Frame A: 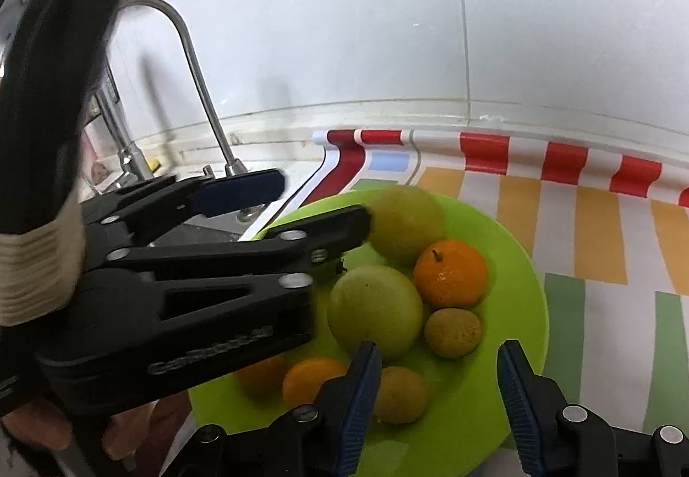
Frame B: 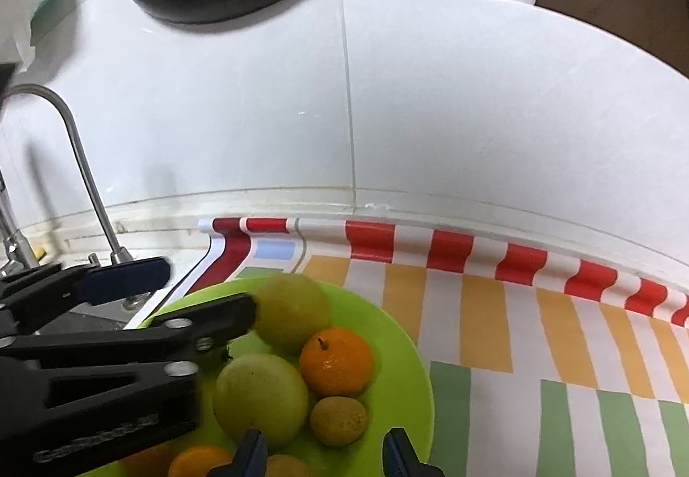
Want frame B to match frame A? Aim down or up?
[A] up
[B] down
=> B
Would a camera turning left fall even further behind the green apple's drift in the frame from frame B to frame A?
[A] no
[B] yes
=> B
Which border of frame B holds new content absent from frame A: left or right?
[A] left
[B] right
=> B
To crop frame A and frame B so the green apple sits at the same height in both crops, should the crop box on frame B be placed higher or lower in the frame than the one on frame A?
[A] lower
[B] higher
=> A
